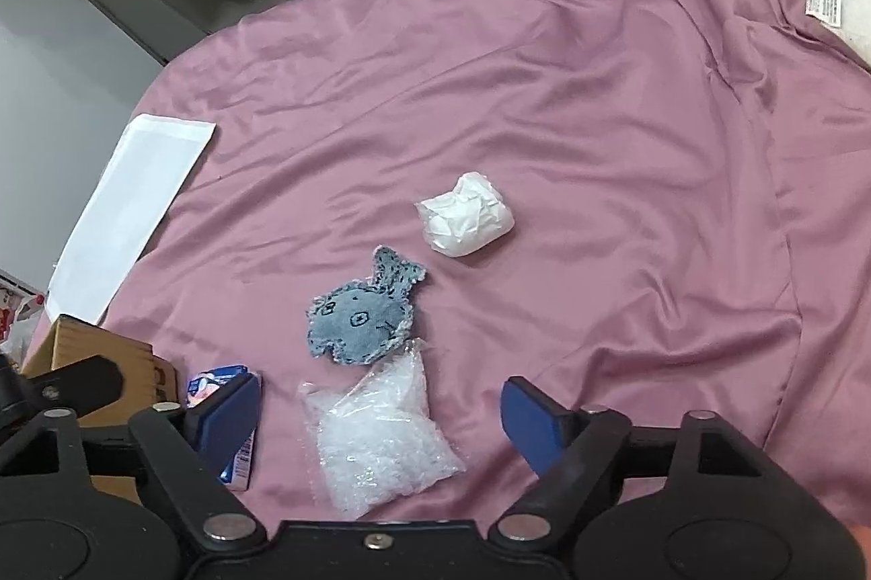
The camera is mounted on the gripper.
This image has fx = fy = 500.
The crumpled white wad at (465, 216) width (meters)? 0.043 meters.
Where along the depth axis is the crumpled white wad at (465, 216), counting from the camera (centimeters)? 23.9 centimeters.
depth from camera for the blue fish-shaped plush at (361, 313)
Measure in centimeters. 25.2 centimeters.
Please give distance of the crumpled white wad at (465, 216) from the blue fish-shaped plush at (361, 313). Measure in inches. 2.8 inches.
